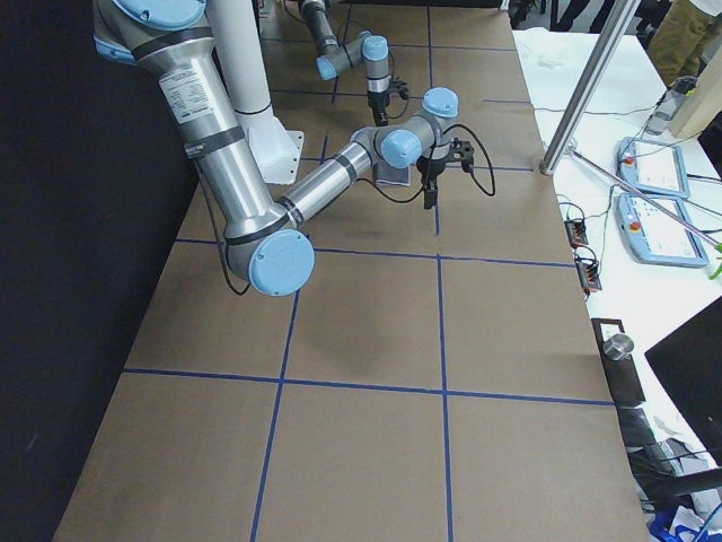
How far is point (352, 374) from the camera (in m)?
1.030
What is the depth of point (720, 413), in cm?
83.3
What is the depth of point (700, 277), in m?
1.319
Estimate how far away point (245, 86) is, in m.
1.198
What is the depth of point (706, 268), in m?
1.334
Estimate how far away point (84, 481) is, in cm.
89.5
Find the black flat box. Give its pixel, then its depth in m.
(622, 377), 1.065 m
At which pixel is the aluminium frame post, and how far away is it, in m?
(593, 73), 1.130 m
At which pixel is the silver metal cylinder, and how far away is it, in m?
(618, 347), 1.085 m
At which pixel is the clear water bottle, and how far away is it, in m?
(660, 123), 1.622 m
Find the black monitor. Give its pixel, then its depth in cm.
(688, 360), 88.1 cm
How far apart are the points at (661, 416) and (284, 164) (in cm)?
132.3
